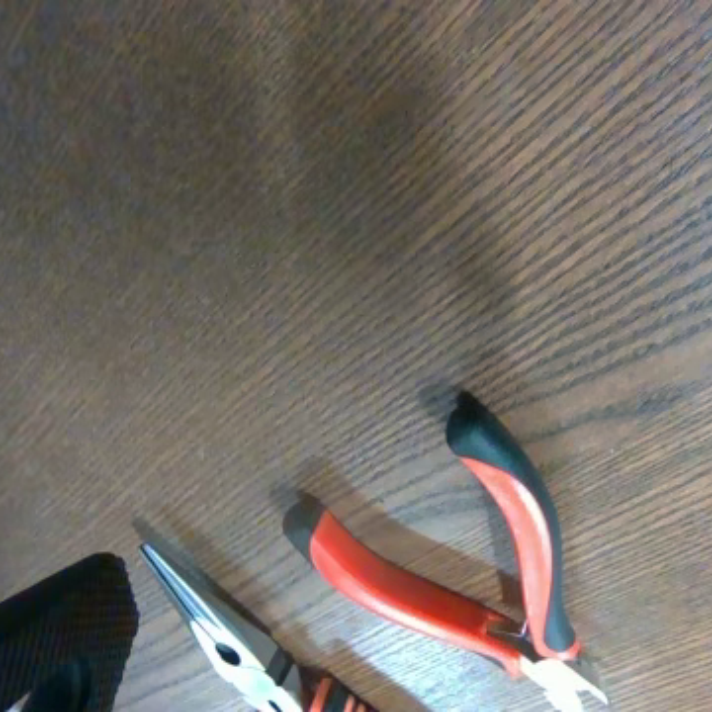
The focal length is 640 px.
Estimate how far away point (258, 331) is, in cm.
16.4
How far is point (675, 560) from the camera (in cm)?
17.1
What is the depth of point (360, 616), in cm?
20.5
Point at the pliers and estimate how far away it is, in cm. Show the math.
Position in the image: (252, 661)
Edge pixels: (220, 675), (258, 627)
Size in pixels = √((258 - 220)² + (675 - 627)²) = 61 px
Real size ≈ 2.1 cm
Depth = focal length · real size / size in pixels = 640 · 2.1 / 61 = 22.0 cm
